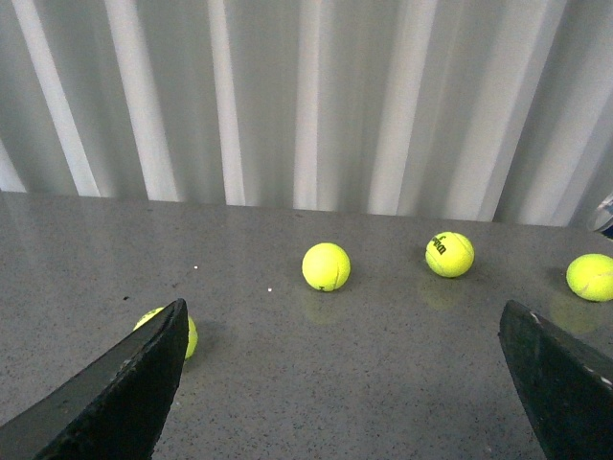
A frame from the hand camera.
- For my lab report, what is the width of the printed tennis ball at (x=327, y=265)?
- 0.066 m.
